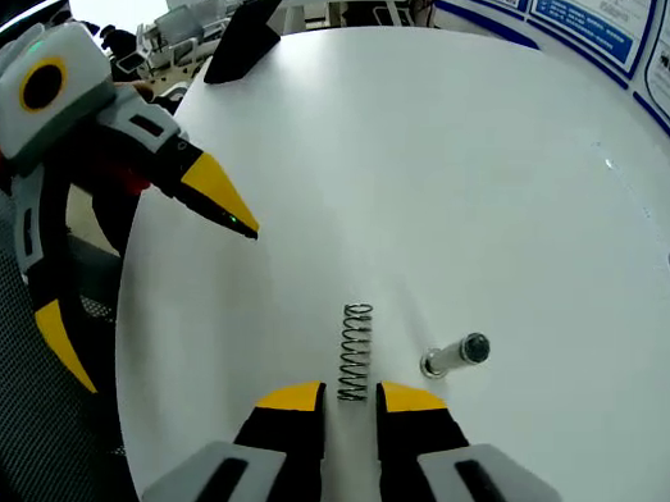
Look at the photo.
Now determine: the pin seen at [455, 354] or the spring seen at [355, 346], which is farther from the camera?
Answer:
The spring.
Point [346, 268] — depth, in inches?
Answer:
Somewhere near 6.5 in.
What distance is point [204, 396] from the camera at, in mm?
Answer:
The camera is 130 mm from point [204, 396].
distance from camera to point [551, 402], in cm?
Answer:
Roughly 10.7 cm from the viewpoint.
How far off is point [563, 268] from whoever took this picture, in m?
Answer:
It's about 0.150 m away.
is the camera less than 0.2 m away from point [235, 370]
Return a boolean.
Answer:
true
